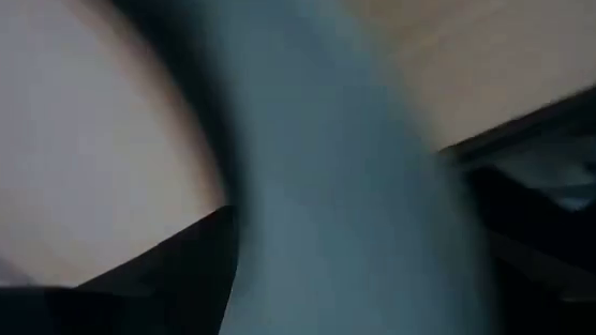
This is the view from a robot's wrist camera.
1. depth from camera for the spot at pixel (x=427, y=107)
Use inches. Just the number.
7.2
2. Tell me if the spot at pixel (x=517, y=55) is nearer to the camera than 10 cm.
No.
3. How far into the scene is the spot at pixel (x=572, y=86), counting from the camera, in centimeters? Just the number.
16.6
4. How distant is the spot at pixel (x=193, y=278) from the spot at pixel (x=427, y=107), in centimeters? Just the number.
15.3
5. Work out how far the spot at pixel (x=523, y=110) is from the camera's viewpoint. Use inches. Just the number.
6.9
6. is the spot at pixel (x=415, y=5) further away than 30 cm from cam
No.
